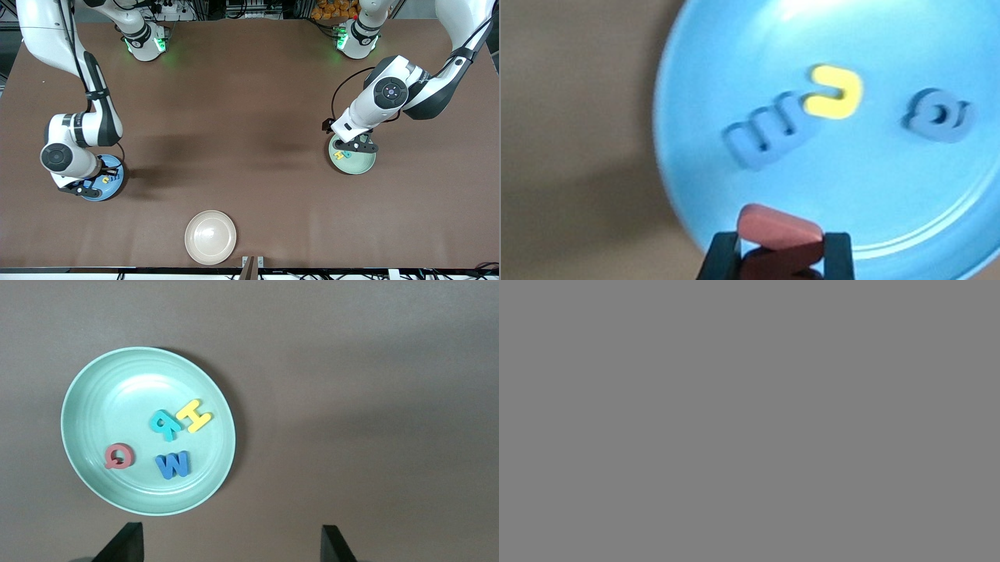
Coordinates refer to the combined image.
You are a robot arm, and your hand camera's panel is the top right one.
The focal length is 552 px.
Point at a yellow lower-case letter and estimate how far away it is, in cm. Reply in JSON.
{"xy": [852, 93], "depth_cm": 25.1}
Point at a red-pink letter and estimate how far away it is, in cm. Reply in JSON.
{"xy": [781, 236], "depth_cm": 14.4}
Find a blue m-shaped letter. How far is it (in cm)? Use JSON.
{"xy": [763, 130], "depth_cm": 24.5}
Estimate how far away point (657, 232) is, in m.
0.25
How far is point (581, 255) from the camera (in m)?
0.25
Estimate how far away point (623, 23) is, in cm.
23.4
